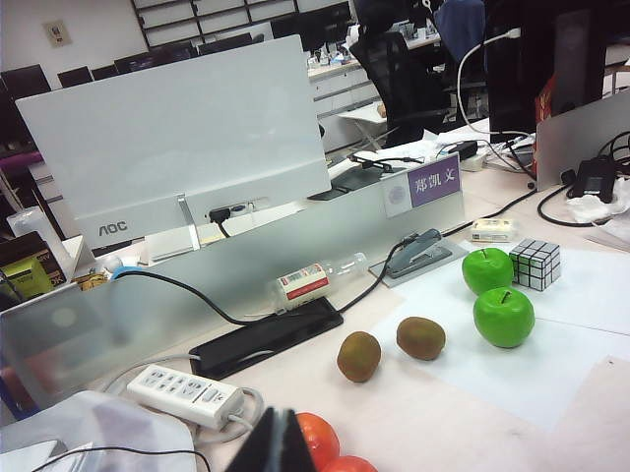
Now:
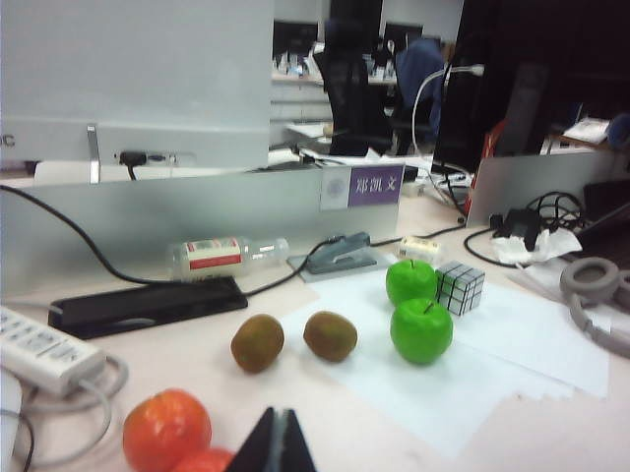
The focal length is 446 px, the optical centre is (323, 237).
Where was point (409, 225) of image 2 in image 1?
[479, 204]
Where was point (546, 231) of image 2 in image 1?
[621, 179]
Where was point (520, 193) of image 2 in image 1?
[588, 142]
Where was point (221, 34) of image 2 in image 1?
[264, 89]
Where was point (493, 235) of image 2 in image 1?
[567, 194]
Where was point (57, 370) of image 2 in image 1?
[211, 410]
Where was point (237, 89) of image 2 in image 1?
[289, 131]
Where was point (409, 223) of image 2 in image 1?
[477, 202]
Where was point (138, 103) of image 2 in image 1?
[212, 168]
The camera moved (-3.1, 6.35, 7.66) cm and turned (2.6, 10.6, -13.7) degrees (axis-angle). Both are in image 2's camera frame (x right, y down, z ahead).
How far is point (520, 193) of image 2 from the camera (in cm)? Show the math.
Same point in image 1: (588, 142)
Lens distortion: small
With the camera's turn undone = (588, 142) rotated by (-2.6, -10.6, 13.7) degrees = (497, 220)
Disparity in y = 220 − 193 = 27 px
Pixels from centre = 220 − 237 = -17 px
Depth = (focal length × move down − pixels from centre × move ahead) ÷ disparity = (446 × 6.35 − (-17) × 7.66) ÷ 27 = (2832.1 − (-130.22)) ÷ 27 = 2962.32 ÷ 27 = 109.7 cm
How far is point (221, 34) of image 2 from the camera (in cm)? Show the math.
Same point in image 1: (264, 89)
Lens distortion: small
With the camera's turn undone = (264, 89) rotated by (-2.6, -10.6, 13.7) degrees = (215, 86)
Disparity in y = 86 − 34 = 52 px
Pixels from centre = 86 − 237 = -151 px
Depth = (focal length × move down − pixels from centre × move ahead) ÷ disparity = (446 × 6.35 − (-151) × 7.66) ÷ 52 = (2832.1 − (-1156.66)) ÷ 52 = 3988.76 ÷ 52 = 76.7 cm
